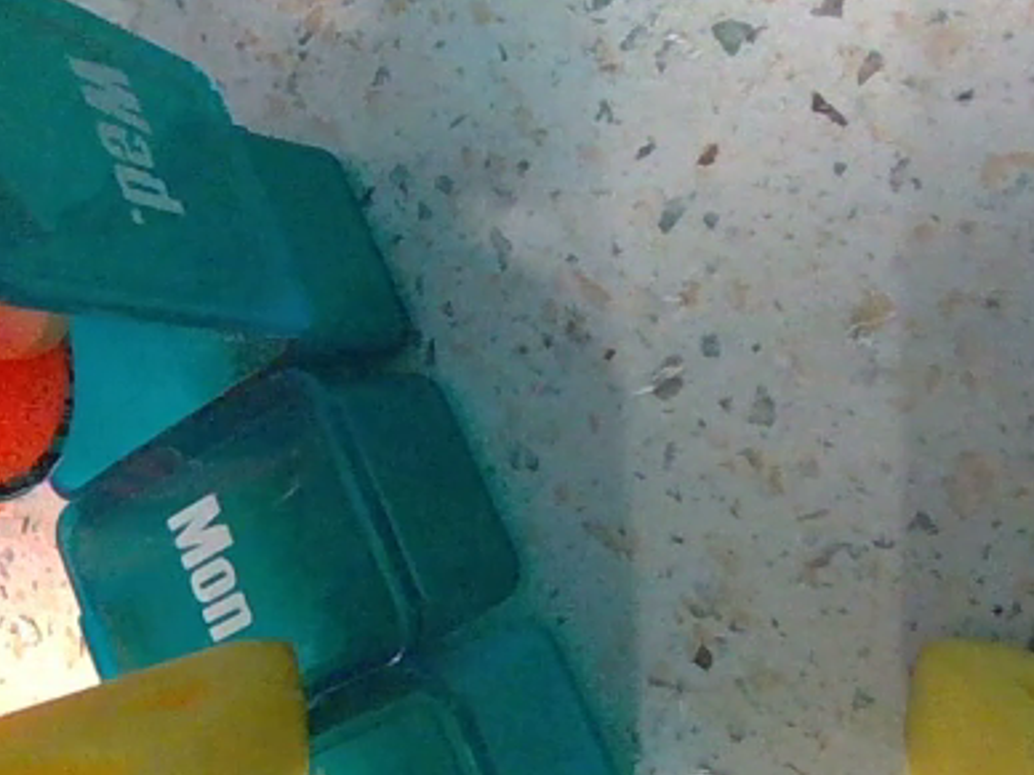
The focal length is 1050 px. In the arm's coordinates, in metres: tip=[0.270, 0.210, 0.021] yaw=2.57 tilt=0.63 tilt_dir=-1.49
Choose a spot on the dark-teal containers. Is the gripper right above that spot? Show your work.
Dark-teal containers: at (307, 536)
Spot straight below the gripper: (658, 652)
Offset right in the picture: about -0.024 m
Offset up in the picture: about 0.014 m
Picture right, in the arm's axes = (cos(yaw), sin(yaw)) = (cos(2.57), sin(2.57)) = (-0.841, 0.541)
Picture up, in the arm's axes = (-sin(yaw), cos(yaw)) = (-0.541, -0.841)
Move = offset right * picture right + offset up * picture up = -0.024 * (-0.841, 0.541) + 0.014 * (-0.541, -0.841) = (0.013, -0.025) m
Goal = tip + move = (0.270, 0.210) + (0.013, -0.025) = (0.283, 0.185) m
Distance to move = sqrt(0.013^2 + (-0.025)^2) = 0.028 m
Lined up (within 0.02 m)? 0.028 >= 0.02, so no
